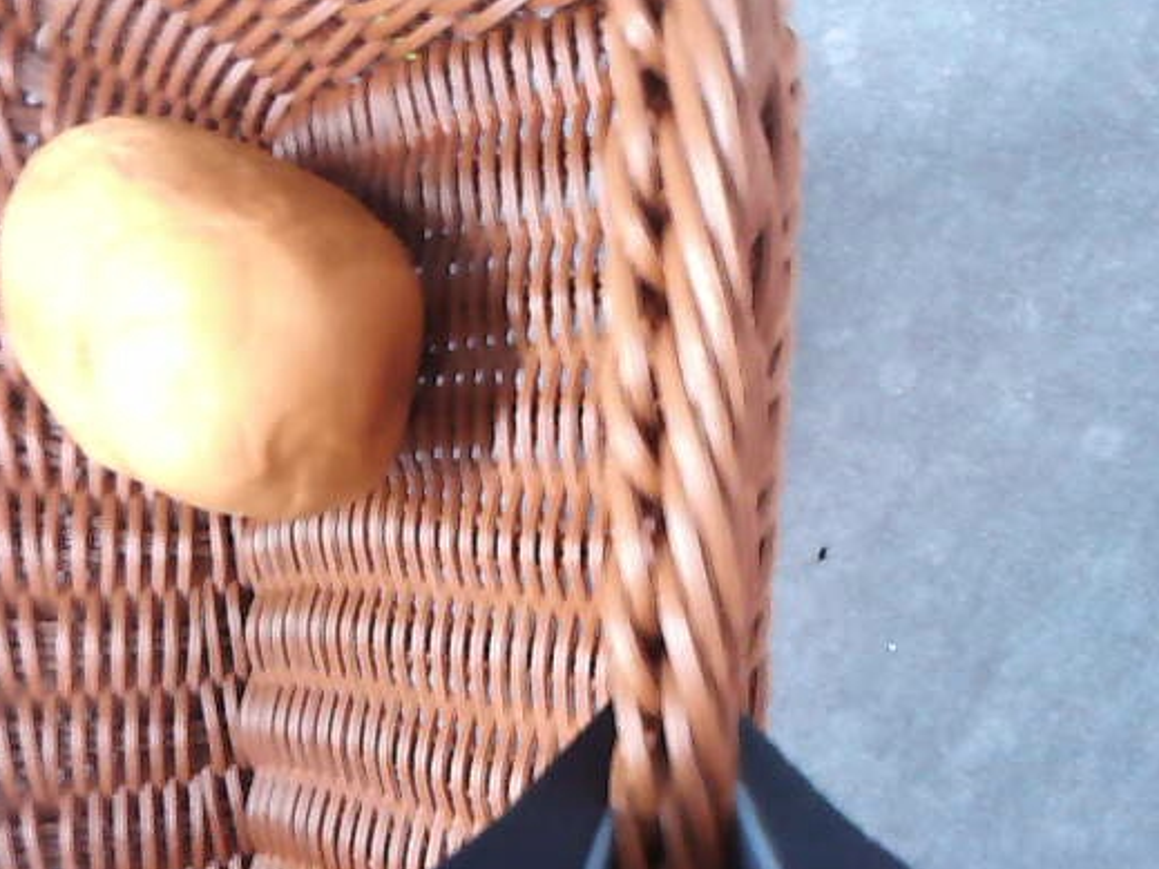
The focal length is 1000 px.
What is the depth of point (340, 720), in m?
0.197
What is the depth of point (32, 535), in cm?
19.9
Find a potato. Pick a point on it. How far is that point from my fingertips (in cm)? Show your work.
Where the fingertips would meet: pixel (682, 720), depth ≈ 13.4 cm
Potato: pixel (208, 318), depth ≈ 14.4 cm
Ahead = object depth - fingertip depth = 14.4 - 13.4 = 1.0 cm
Right of the fingertips ≈ -6.7 cm
Down from the fingertips ≈ -5.6 cm
Distance = sqrt(ahead^2 + right^2 + down^2) = sqrt(1.0^2 + (-6.7)^2 + (-5.6)^2) = 8.8 cm
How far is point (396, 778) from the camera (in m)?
0.186
